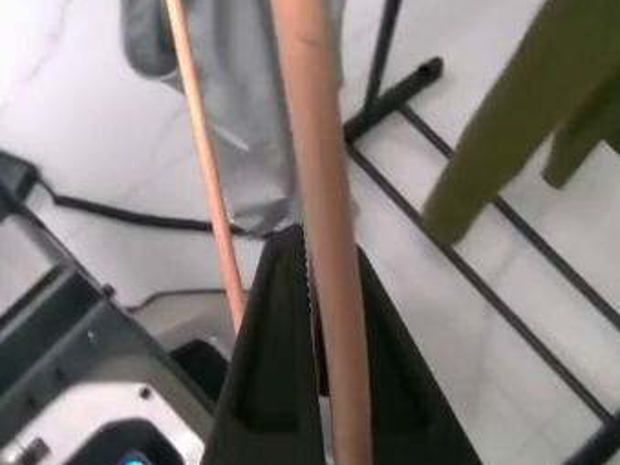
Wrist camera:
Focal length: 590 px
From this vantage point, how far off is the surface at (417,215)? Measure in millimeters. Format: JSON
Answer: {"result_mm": 1133}
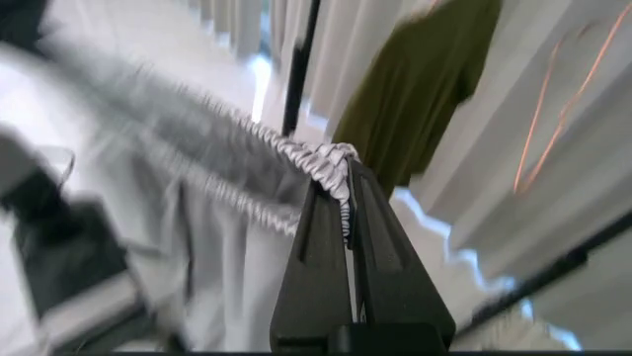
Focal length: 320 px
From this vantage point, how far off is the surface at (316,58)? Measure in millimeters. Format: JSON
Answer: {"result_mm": 1631}
